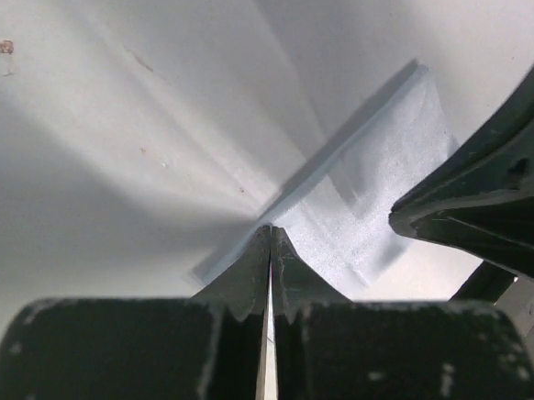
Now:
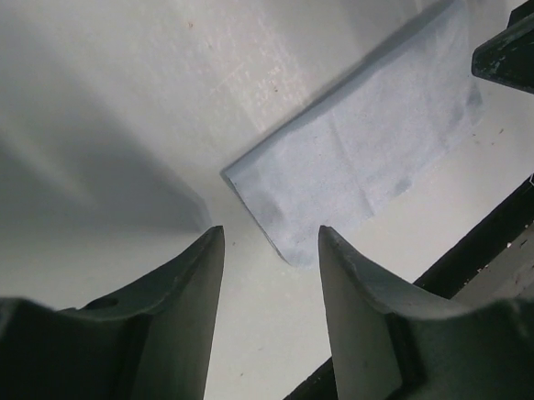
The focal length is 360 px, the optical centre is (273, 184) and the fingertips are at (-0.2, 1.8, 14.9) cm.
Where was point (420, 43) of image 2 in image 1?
[386, 116]
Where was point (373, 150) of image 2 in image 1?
[355, 223]
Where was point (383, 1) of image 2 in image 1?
[341, 83]
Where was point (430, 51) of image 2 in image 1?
[399, 120]
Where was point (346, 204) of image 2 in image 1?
[334, 280]
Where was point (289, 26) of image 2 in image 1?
[246, 128]
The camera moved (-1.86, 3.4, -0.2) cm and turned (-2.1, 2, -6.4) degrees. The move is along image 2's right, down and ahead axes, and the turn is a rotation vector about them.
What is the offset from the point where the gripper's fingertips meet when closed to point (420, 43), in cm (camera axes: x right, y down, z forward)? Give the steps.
Match in image 1: (386, 116)
Lens distortion: small
Without the rotation = (386, 116) rotated by (2.1, -2, 6.4) degrees = (381, 115)
Disparity in y = 115 - 43 = 72 px
Pixels from centre = 115 - 184 = -69 px
Depth = (focal length * move down - pixels from centre * move ahead) / disparity = (360 * 3.4 - (-69) * (-0.2)) / 72 = (1224 - 13.8) / 72 = 1210.2 / 72 = 16.8 cm
Right of the camera = (x - centre x) * depth / focal length = (420 - 273) * 16.8 / 360 = 6.9 cm
Down from the camera = (y - centre y) * depth / focal length = (43 - 184) * 16.8 / 360 = -6.6 cm
From the fingertips = (right, down, depth) - fingertips = (6.9, -6.6, 16.8) - (-0.2, 1.8, 14.9) = (7.1, -8.4, 1.9) cm
Between the fingers? no
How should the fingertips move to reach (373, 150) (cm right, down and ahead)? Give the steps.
Match in image 1: (355, 223)
Lens distortion: small
Without the rotation = (355, 223) rotated by (2.1, -2, 6.4) degrees = (338, 218)
Disparity in y = 218 - 150 = 68 px
Pixels from centre = 218 - 184 = 34 px
Depth = (focal length * move down - pixels from centre * move ahead) / disparity = (360 * 3.4 - 34 * (-0.2)) / 68 = (1224 - (-6.8)) / 68 = 1230.8 / 68 = 18.1 cm
Right of the camera = (x - centre x) * depth / focal length = (373 - 273) * 18.1 / 360 = 5.0 cm
Down from the camera = (y - centre y) * depth / focal length = (150 - 184) * 18.1 / 360 = -1.7 cm
From the fingertips = (right, down, depth) - fingertips = (5.0, -1.7, 18.1) - (-0.2, 1.8, 14.9) = (5.2, -3.5, 3.2) cm
Between the fingers? no
